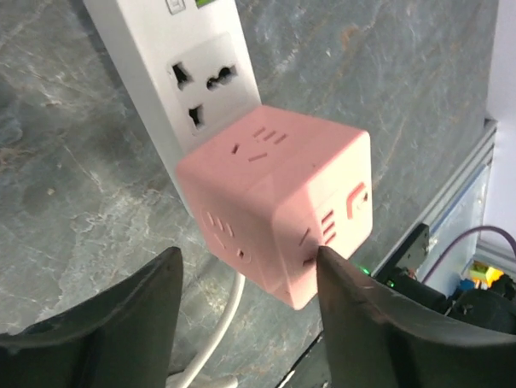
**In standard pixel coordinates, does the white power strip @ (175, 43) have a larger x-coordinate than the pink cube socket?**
No

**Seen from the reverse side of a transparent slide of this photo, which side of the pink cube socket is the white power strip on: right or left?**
Right

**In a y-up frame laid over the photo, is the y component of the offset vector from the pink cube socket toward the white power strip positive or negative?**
Positive

